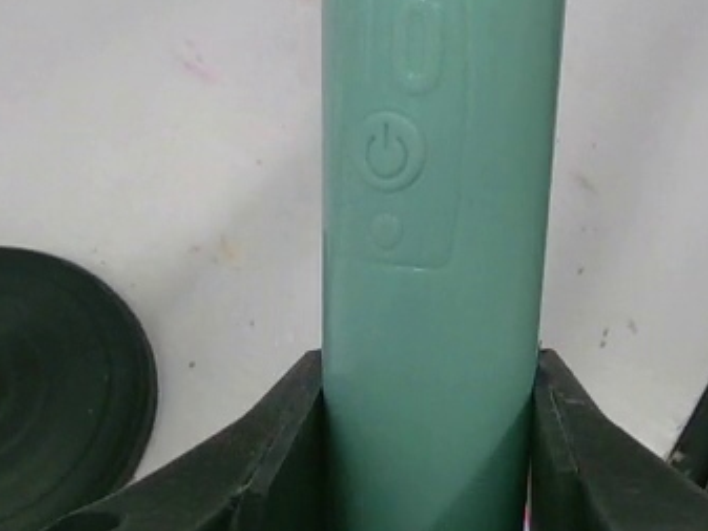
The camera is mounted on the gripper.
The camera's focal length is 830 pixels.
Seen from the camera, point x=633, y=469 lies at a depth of 9 cm.
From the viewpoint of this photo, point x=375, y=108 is 10 cm away.
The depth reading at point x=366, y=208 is 11 cm.
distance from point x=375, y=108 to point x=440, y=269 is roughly 2 cm
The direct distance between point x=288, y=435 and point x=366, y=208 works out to 3 cm.
